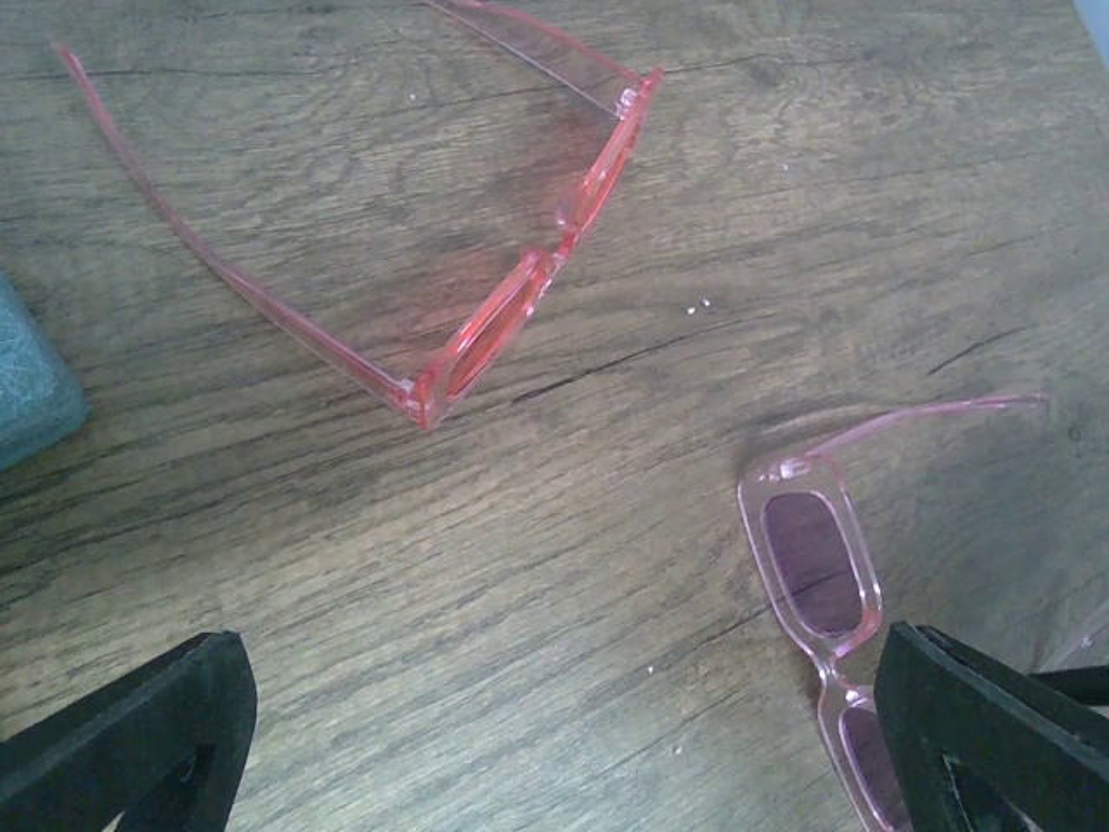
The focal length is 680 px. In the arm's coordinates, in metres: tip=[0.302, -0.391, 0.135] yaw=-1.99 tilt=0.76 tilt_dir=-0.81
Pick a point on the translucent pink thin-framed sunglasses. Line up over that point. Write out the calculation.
Translucent pink thin-framed sunglasses: at (811, 572)
Going straight down, the gripper lands at: (429, 631)
Offset right in the picture: about 0.144 m
Offset up in the picture: about 0.018 m
Picture right, in the arm's axes = (cos(yaw), sin(yaw)) = (cos(-1.99), sin(-1.99)) = (-0.407, -0.913)
Picture up, in the arm's axes = (-sin(yaw), cos(yaw)) = (0.913, -0.407)
Move = offset right * picture right + offset up * picture up = 0.144 * (-0.407, -0.913) + 0.018 * (0.913, -0.407) = (-0.042, -0.139) m
Target = tip + move = (0.302, -0.391) + (-0.042, -0.139) = (0.260, -0.530) m
Length of the move = sqrt((-0.042)^2 + (-0.139)^2) = 0.145 m
Lined up to begin with (within 0.02 m)? 0.145 >= 0.02, so no
